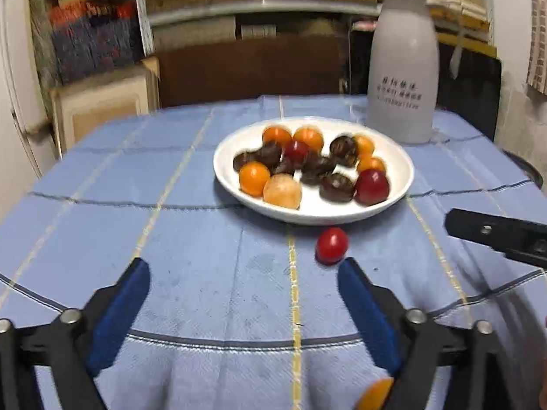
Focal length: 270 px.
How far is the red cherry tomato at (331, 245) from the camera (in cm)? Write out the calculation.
Real span: about 3.3 cm
Endpoints: (331, 227), (331, 265)
Apparent span = 265 - 227 = 38 px
Distance from the camera = focal length * real span / apparent span = 270 * 3.3 / 38 = 23.4 cm
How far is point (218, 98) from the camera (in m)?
1.172
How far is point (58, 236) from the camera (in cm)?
28.6
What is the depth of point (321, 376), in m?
0.146
